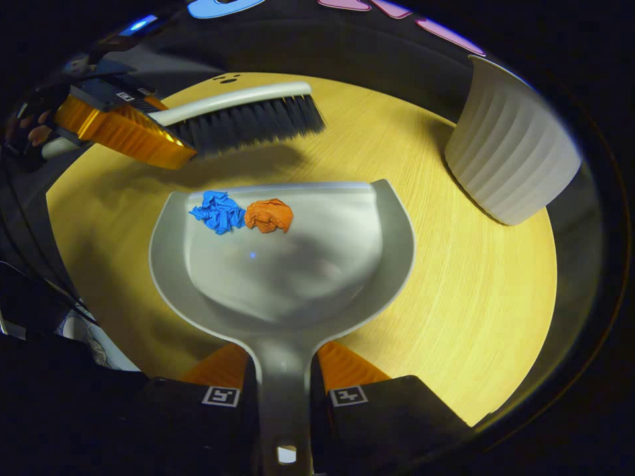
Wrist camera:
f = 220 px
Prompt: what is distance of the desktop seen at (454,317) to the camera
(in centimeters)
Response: That's 15.4 centimeters.

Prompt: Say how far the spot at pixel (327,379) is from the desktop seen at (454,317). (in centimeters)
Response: Best guess: 14.2 centimeters.

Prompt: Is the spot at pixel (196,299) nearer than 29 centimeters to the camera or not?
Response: Yes

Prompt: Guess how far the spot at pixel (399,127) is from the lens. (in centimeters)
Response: 29.1 centimeters from the camera.

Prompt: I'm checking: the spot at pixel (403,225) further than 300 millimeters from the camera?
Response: No

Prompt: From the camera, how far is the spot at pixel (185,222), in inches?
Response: 6.5 inches.

